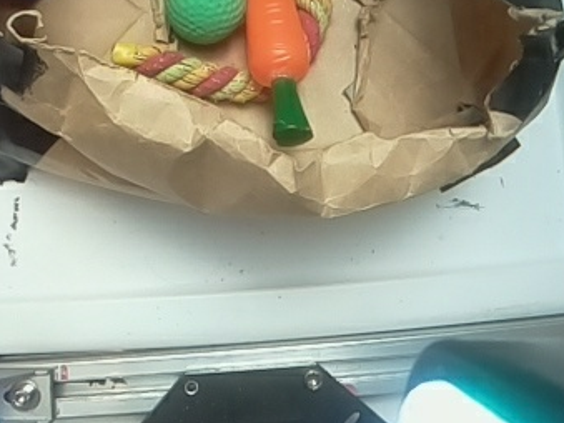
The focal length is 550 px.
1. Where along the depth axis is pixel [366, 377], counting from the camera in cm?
29.5 cm
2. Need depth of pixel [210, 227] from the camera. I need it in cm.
28.4 cm
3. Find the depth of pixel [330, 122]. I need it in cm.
29.6 cm
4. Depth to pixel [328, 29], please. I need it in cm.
30.0 cm
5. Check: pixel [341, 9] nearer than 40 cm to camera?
yes
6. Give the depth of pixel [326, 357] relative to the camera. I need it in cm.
29.2 cm
